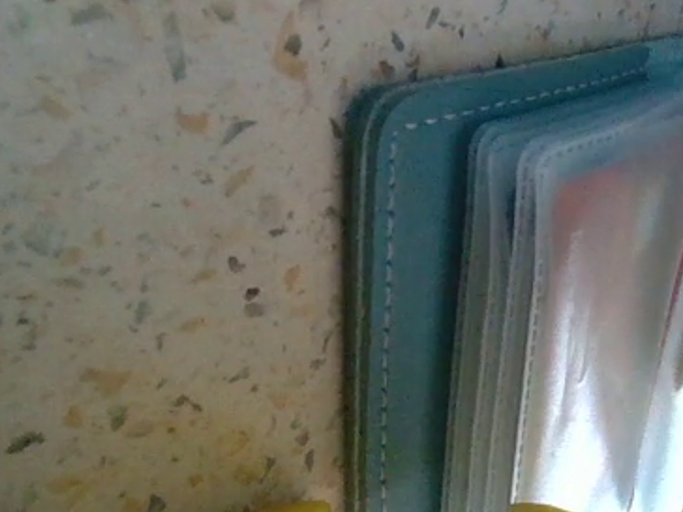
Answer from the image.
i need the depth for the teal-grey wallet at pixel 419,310 3.5 inches
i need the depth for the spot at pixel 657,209 4.4 inches
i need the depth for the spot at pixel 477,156 3.3 inches
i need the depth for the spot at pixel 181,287 2.7 inches
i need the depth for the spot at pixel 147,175 2.5 inches
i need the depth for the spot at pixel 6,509 2.6 inches
